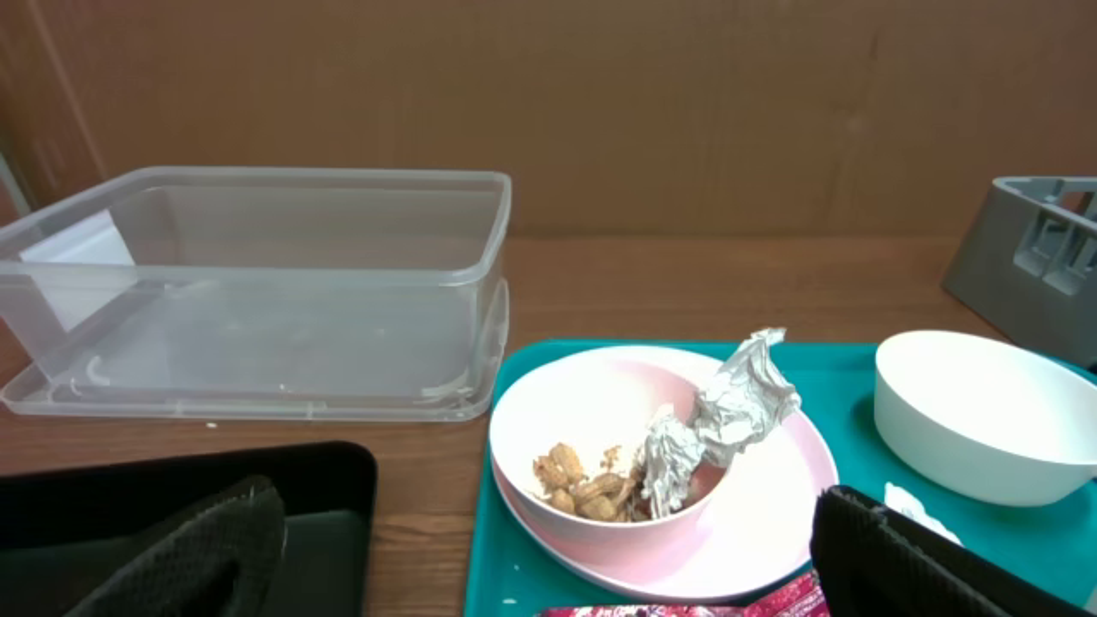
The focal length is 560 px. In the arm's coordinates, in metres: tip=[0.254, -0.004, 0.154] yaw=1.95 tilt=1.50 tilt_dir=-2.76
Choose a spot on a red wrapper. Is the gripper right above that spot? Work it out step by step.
Red wrapper: at (801, 593)
Going straight down, the gripper lands: below the picture
Gap right in the picture ≈ 0.111 m
Gap up in the picture ≈ 0.079 m
Picture right, in the arm's axes = (cos(yaw), sin(yaw)) = (cos(1.95), sin(1.95)) = (-0.370, 0.929)
Picture up, in the arm's axes = (-sin(yaw), cos(yaw)) = (-0.929, -0.370)
Move = gap right × picture right + gap up × picture up = 0.111 × (-0.370, 0.929) + 0.079 × (-0.929, -0.370) = (-0.114, 0.074) m
Target = tip + move = (0.254, -0.004) + (-0.114, 0.074) = (0.140, 0.070) m
Length of the move = √((-0.114)² + 0.074²) = 0.136 m
Lined up (within 0.02 m)? 0.136 ≥ 0.02, so no
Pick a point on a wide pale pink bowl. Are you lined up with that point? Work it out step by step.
Wide pale pink bowl: at (585, 401)
Going straight down, the gripper lands: below the picture
Gap right in the picture ≈ 0.024 m
Gap up in the picture ≈ 0.195 m
Picture right, in the arm's axes = (cos(yaw), sin(yaw)) = (cos(1.95), sin(1.95)) = (-0.370, 0.929)
Picture up, in the arm's axes = (-sin(yaw), cos(yaw)) = (-0.929, -0.370)
Move = gap right × picture right + gap up × picture up = 0.024 × (-0.370, 0.929) + 0.195 × (-0.929, -0.370) = (-0.190, -0.050) m
Target = tip + move = (0.254, -0.004) + (-0.190, -0.050) = (0.064, -0.054) m
Length of the move = √((-0.190)² + (-0.050)²) = 0.196 m
Lined up (within 0.02 m)? 0.196 ≥ 0.02, so no
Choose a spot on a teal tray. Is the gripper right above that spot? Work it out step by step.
Teal tray: at (1037, 540)
Going straight down, the gripper lands: below the picture
Gap right in the picture ≈ 0.253 m
Gap up in the picture ≈ 0.121 m
Picture right, in the arm's axes = (cos(yaw), sin(yaw)) = (cos(1.95), sin(1.95)) = (-0.370, 0.929)
Picture up, in the arm's axes = (-sin(yaw), cos(yaw)) = (-0.929, -0.370)
Move = gap right × picture right + gap up × picture up = 0.253 × (-0.370, 0.929) + 0.121 × (-0.929, -0.370) = (-0.206, 0.190) m
Target = tip + move = (0.254, -0.004) + (-0.206, 0.190) = (0.048, 0.186) m
Length of the move = √((-0.206)² + 0.190²) = 0.280 m
Lined up (within 0.02 m)? 0.280 ≥ 0.02, so no
